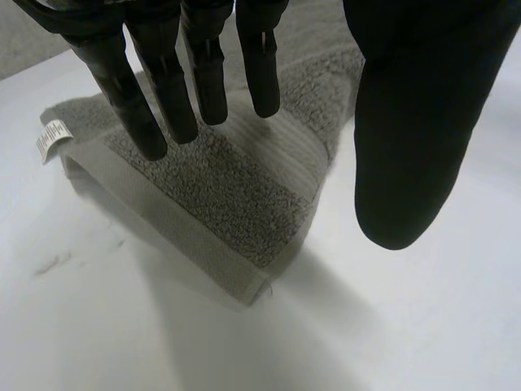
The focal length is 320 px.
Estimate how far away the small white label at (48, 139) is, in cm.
33.8
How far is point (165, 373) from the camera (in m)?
0.164
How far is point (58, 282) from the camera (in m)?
0.207
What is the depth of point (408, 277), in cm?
18.8
